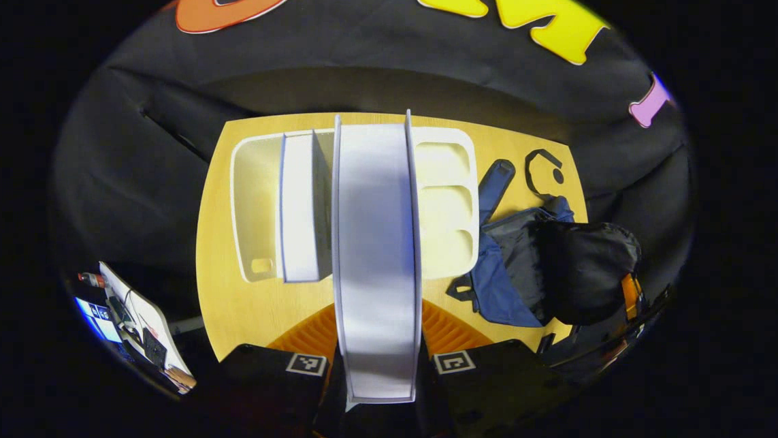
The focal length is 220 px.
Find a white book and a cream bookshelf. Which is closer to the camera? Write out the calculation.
White book: at (376, 253), depth ≈ 9.4 cm
Cream bookshelf: at (448, 199), depth ≈ 25.4 cm
Comparison: 9.4 < 25.4
Closer to the camera: white book
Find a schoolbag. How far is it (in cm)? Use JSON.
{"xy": [546, 267], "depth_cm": 34.4}
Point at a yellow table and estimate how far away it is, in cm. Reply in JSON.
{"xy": [247, 308], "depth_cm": 31.7}
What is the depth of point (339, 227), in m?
0.097
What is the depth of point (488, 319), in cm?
33.7
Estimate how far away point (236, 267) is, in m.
0.337
